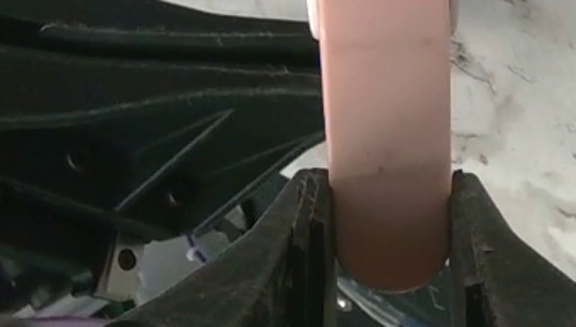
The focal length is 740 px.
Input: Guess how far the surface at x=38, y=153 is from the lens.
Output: 19.5 cm
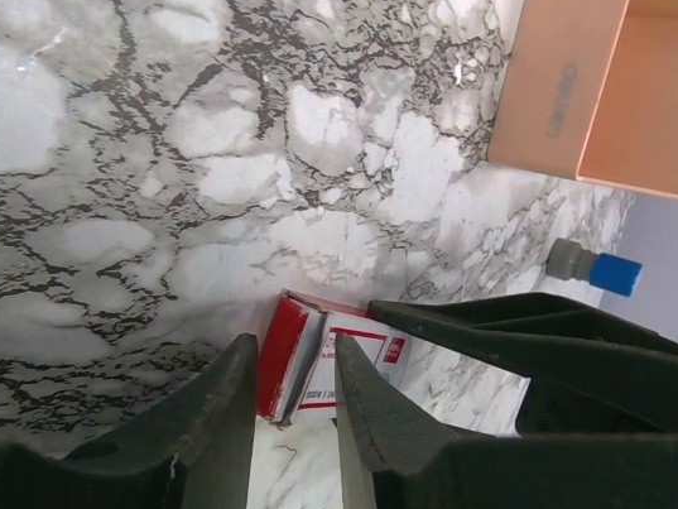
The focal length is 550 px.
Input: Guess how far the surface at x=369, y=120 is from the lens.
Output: 17.8 cm
